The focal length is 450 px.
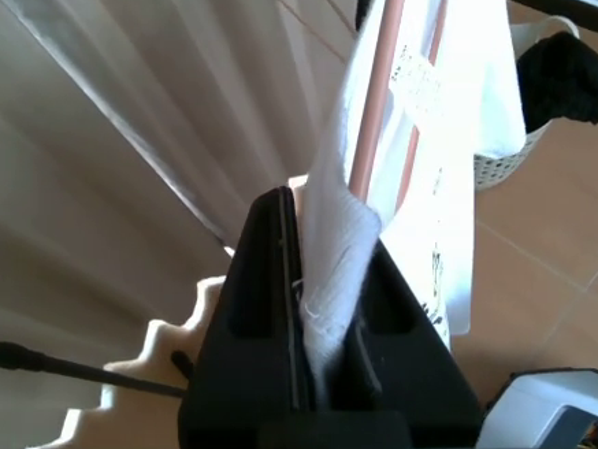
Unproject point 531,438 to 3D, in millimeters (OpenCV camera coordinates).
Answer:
(467, 432, 933)

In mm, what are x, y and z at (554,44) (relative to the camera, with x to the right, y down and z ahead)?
(643, -454, 1161)

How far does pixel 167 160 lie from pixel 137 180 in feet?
0.256

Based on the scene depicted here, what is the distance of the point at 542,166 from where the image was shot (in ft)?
4.725

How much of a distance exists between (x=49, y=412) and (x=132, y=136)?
35.79 inches

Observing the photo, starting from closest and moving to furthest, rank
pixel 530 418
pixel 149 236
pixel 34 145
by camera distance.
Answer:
1. pixel 34 145
2. pixel 530 418
3. pixel 149 236

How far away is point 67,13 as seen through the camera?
0.628 m

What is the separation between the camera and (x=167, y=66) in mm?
853

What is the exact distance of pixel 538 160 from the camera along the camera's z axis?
144.8cm

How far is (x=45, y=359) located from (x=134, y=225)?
45.5 centimetres

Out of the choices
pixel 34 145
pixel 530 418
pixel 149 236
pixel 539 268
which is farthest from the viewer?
pixel 539 268

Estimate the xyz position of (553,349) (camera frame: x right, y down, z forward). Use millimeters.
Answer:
(668, 330, 1221)

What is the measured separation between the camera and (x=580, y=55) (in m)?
1.132

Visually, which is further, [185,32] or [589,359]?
[589,359]

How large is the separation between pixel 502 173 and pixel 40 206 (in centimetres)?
118.0

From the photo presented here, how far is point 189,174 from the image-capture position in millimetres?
1020

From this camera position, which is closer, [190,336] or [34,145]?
[34,145]

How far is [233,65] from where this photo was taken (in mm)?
1013

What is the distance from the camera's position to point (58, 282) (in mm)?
958

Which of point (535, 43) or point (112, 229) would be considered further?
point (535, 43)

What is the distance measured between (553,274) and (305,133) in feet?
2.645

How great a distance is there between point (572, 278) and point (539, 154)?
0.410m

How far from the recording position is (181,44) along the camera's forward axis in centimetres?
81.5
